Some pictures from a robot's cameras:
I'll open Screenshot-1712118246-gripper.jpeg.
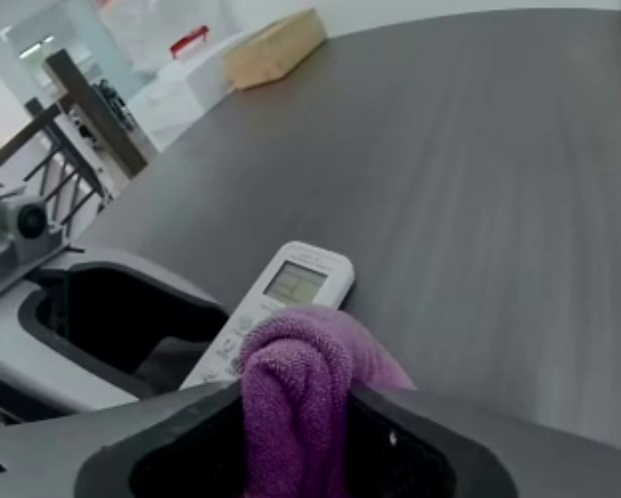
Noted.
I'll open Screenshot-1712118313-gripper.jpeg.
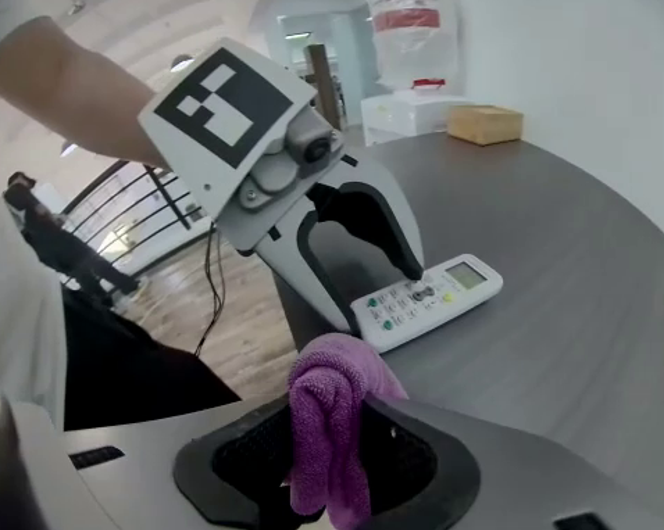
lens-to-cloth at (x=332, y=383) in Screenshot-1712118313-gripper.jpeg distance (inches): 3.3
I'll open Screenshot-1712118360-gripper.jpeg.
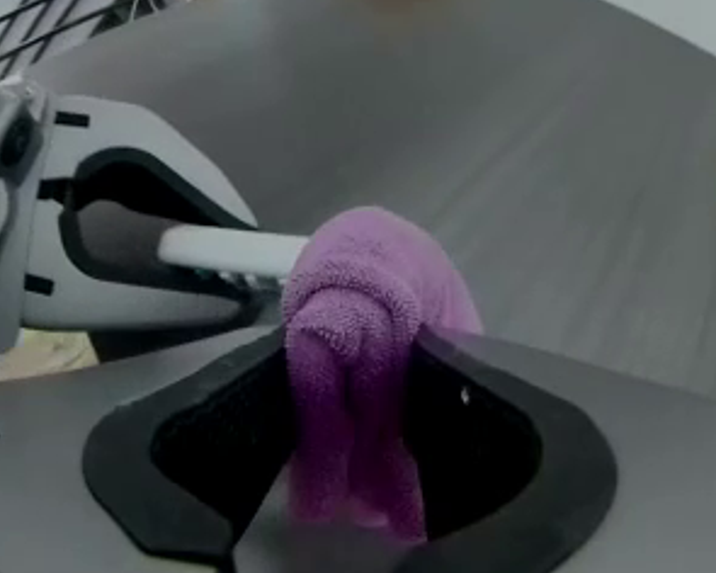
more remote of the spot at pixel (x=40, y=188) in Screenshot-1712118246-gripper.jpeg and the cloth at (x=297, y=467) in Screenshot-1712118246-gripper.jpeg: spot at pixel (x=40, y=188) in Screenshot-1712118246-gripper.jpeg
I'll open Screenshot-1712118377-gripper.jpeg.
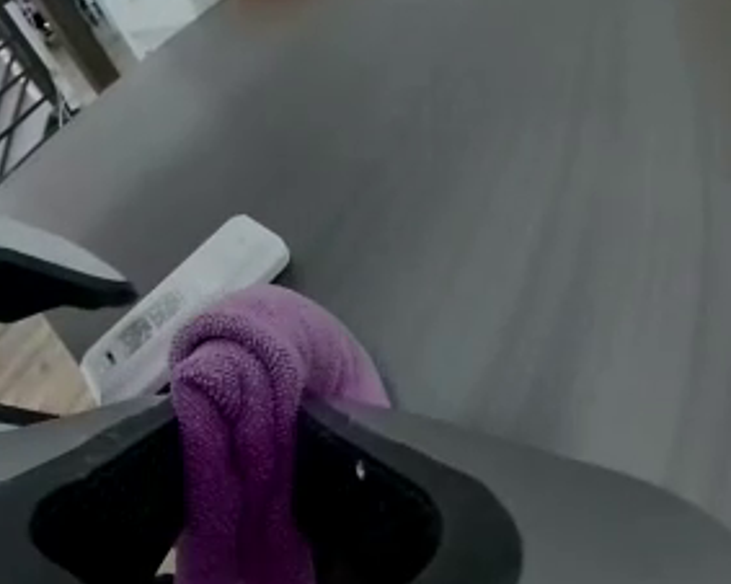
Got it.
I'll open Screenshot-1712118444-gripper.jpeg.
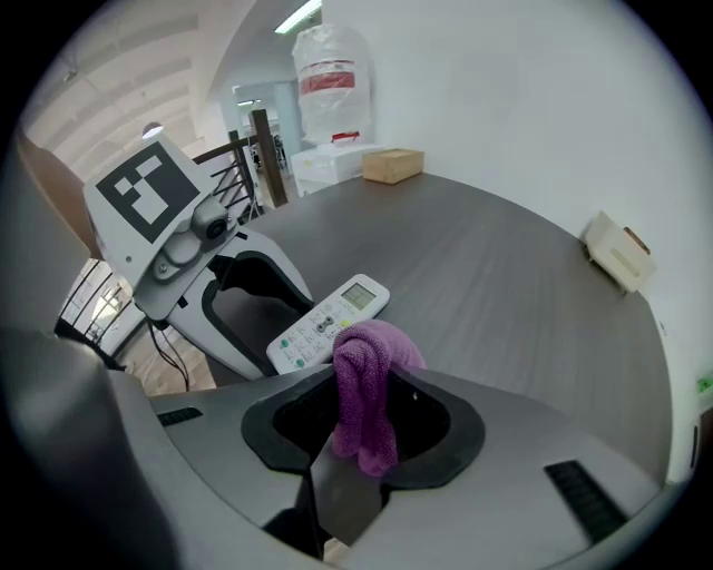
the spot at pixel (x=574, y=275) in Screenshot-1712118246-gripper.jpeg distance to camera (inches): 5.0
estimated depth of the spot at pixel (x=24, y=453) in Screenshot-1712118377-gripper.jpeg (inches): 2.2
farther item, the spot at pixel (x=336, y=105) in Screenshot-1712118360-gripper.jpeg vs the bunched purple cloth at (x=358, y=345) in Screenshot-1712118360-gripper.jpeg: spot at pixel (x=336, y=105) in Screenshot-1712118360-gripper.jpeg
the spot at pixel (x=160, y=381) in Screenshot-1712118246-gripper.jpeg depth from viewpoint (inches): 6.9
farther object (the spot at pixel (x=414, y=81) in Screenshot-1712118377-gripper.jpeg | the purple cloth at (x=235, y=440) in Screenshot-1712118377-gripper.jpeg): spot at pixel (x=414, y=81) in Screenshot-1712118377-gripper.jpeg
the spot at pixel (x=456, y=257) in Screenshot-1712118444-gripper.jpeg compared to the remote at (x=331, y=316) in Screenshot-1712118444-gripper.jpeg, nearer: remote at (x=331, y=316) in Screenshot-1712118444-gripper.jpeg
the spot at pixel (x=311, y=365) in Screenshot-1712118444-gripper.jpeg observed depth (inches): 5.1
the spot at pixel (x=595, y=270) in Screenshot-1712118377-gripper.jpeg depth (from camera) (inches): 7.4
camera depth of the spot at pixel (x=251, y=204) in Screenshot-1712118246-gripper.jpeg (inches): 10.6
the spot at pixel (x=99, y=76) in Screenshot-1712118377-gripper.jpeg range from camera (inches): 58.3
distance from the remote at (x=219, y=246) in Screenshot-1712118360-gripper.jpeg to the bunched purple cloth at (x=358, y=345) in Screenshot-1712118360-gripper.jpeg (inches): 3.5
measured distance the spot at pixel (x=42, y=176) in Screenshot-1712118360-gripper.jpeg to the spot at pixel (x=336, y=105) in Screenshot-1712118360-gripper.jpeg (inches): 9.2
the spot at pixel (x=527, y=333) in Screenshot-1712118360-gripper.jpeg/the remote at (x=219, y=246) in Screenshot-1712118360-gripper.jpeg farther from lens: spot at pixel (x=527, y=333) in Screenshot-1712118360-gripper.jpeg
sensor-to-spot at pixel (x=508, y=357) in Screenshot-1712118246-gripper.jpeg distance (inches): 4.7
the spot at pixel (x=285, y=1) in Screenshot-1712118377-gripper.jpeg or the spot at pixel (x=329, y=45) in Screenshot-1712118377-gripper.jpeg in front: spot at pixel (x=329, y=45) in Screenshot-1712118377-gripper.jpeg
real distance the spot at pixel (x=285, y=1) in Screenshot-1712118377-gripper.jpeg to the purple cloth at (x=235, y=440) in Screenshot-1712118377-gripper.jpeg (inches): 22.3
